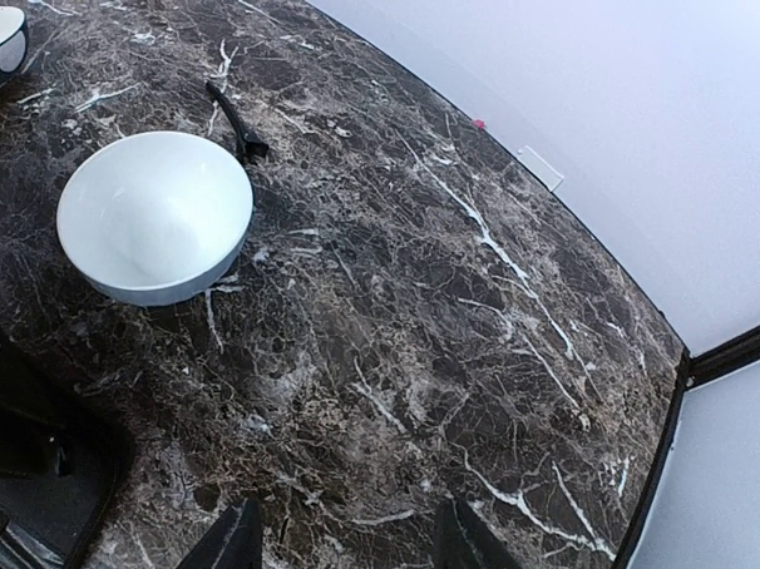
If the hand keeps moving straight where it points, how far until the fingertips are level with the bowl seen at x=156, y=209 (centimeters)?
21cm

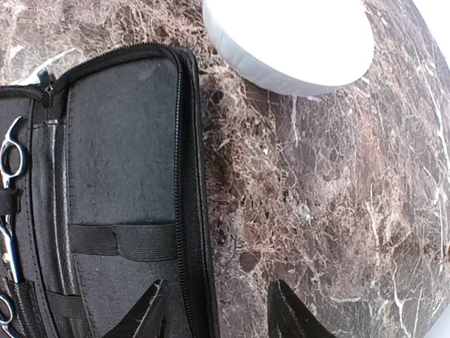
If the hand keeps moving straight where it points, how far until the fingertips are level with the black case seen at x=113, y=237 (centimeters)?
3cm

